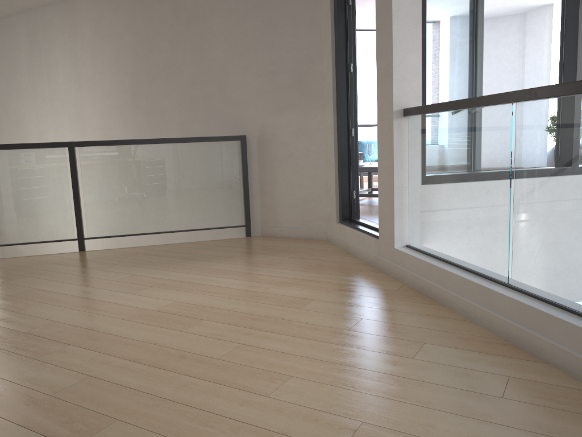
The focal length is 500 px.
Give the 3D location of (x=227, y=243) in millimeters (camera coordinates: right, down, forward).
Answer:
(-594, 237, 4727)

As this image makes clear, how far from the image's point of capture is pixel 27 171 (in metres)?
4.47

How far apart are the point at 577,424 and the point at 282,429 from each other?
93 centimetres

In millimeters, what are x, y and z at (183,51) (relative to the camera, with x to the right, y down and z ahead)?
(-1111, -1730, 5227)

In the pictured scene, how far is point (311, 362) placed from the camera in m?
2.12

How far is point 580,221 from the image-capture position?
194 centimetres

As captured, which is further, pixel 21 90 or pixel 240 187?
pixel 21 90

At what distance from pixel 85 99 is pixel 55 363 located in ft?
15.2

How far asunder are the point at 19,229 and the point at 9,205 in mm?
232

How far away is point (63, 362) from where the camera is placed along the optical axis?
2.22 m

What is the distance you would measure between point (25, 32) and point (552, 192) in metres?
6.69

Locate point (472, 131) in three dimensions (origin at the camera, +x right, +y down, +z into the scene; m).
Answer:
(0.92, -0.44, 2.56)

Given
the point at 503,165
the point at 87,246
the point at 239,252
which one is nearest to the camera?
the point at 503,165

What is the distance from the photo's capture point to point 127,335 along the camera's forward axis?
2506 millimetres

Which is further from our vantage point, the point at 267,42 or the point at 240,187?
the point at 240,187

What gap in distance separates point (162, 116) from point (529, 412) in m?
4.75

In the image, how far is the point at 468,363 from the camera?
2.04 meters

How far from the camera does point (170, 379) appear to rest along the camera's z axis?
2.01 meters

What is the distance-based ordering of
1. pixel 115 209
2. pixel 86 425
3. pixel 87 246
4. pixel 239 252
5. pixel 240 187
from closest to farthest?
pixel 86 425 < pixel 239 252 < pixel 115 209 < pixel 240 187 < pixel 87 246

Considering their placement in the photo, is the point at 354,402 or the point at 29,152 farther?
the point at 29,152

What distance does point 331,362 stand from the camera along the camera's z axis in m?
2.10

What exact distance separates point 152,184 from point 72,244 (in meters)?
2.55

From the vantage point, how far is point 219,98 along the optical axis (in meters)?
5.09
